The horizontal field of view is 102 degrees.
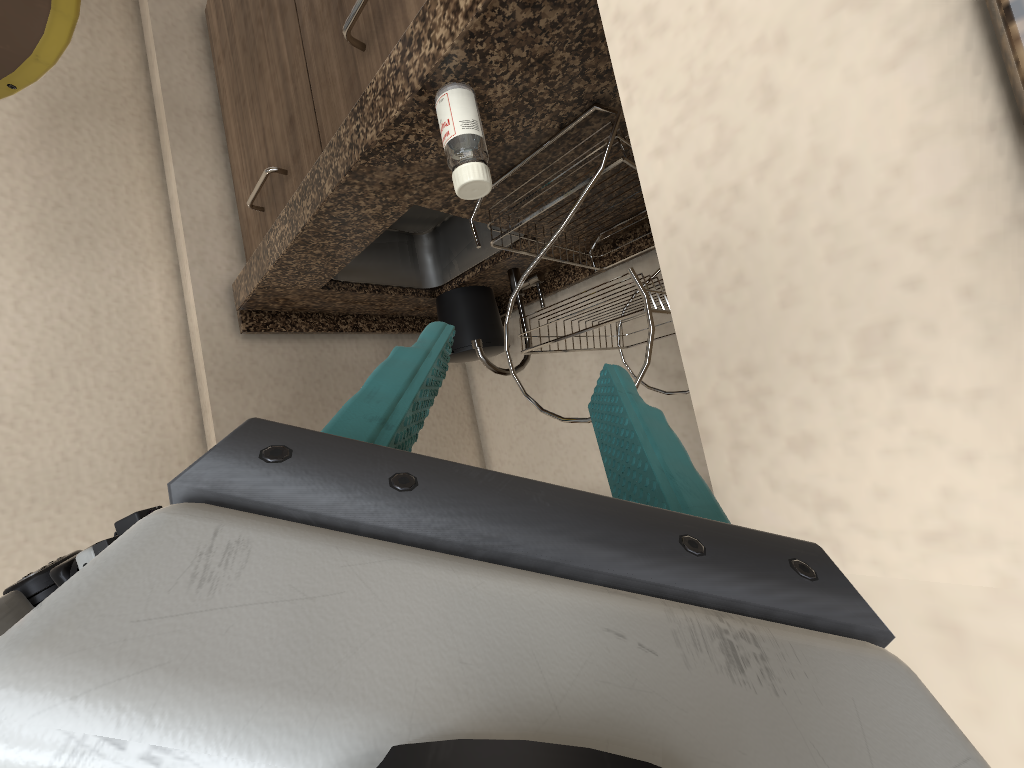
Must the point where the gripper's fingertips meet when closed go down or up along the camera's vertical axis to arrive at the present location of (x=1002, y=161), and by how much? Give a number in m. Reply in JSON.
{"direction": "up", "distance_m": 0.070}

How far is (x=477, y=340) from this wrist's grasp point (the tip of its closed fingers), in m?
0.707

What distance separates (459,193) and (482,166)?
0.035m

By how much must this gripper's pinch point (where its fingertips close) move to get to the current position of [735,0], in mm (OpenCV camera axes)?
(98, -171, 5)

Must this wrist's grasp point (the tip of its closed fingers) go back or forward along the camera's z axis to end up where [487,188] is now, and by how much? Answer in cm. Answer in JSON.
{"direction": "forward", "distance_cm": 23.6}

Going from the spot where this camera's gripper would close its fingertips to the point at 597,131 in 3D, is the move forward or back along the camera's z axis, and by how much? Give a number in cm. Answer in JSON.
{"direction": "forward", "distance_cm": 31.0}

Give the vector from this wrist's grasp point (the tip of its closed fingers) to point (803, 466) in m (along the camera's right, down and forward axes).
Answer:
(0.128, 0.045, 0.004)

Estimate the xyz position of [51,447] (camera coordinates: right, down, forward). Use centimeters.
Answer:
(-80.7, 11.1, 72.2)

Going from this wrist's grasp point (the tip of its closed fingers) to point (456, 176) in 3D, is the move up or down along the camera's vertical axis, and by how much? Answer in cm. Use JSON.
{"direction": "up", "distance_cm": 19.9}

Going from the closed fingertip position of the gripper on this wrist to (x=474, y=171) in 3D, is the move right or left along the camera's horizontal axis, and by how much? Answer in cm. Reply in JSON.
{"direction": "left", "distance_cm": 4.2}

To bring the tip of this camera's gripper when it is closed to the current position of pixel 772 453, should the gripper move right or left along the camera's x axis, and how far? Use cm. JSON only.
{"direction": "right", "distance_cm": 11.9}

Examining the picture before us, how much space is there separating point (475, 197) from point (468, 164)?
1.46 inches

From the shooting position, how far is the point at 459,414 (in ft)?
4.169

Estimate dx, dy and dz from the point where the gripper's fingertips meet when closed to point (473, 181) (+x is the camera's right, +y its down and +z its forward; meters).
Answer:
(-0.043, -0.191, 0.218)

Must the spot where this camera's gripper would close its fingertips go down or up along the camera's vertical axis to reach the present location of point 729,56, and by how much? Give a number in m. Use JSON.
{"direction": "up", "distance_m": 0.148}

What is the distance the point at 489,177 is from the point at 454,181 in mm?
35

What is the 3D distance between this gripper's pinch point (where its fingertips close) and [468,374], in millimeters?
1147

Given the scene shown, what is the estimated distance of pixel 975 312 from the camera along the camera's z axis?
150 mm

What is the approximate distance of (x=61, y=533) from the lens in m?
0.711

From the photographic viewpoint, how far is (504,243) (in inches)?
35.12
